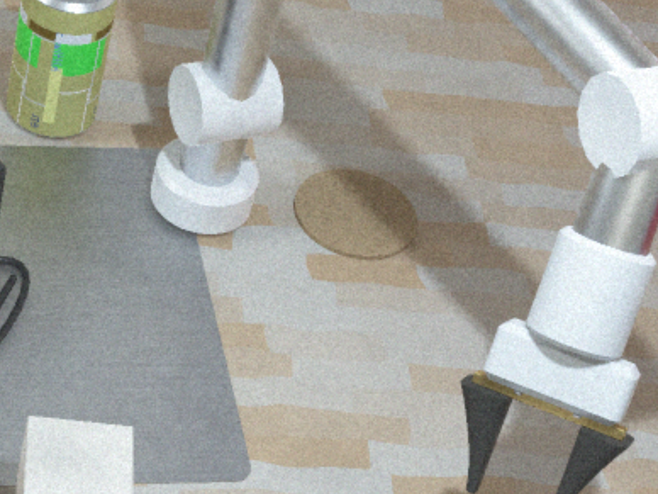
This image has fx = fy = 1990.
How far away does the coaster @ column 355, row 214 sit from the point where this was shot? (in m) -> 1.44
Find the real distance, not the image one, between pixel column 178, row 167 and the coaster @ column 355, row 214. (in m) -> 0.14
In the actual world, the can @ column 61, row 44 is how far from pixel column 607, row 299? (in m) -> 0.48
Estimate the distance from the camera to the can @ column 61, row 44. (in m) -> 1.37
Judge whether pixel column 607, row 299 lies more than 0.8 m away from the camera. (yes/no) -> yes
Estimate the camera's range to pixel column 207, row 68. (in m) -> 1.32
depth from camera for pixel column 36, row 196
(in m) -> 1.39
